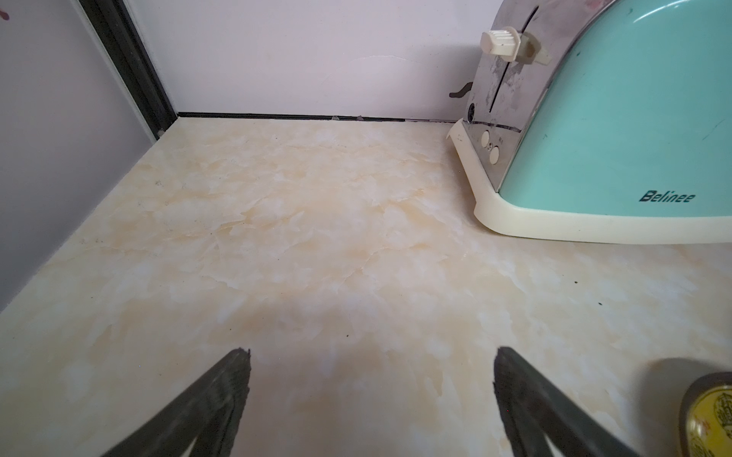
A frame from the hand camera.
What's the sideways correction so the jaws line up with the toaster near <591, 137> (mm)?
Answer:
156 millimetres right
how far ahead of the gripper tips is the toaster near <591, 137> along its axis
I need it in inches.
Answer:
4.8 inches
